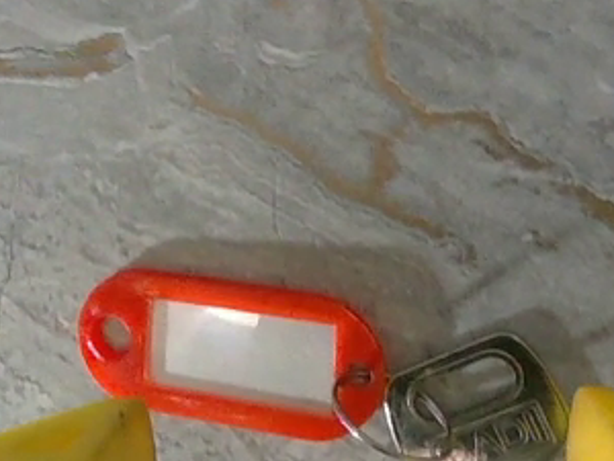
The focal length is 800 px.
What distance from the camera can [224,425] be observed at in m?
0.13

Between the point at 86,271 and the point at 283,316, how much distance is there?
1.30 inches

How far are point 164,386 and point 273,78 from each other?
0.167 ft

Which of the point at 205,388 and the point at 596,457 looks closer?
the point at 596,457

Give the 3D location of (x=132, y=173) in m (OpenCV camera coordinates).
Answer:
(-0.027, -0.009, 0.123)

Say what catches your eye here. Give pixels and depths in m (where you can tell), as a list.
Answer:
- thin wire ring (369, 406)
- red oblong tag (232, 351): 0.124 m

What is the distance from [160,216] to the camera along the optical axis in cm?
12.3

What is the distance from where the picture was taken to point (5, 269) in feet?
0.44

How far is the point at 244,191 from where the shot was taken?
0.390 ft

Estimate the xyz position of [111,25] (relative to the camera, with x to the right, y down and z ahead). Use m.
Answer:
(-0.029, -0.031, 0.119)

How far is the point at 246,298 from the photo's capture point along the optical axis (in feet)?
0.40

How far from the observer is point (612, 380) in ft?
0.36

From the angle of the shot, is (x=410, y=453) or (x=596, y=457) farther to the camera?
(x=410, y=453)

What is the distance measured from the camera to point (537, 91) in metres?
0.10

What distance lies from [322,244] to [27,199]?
0.05 meters

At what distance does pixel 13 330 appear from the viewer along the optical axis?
13.5 centimetres
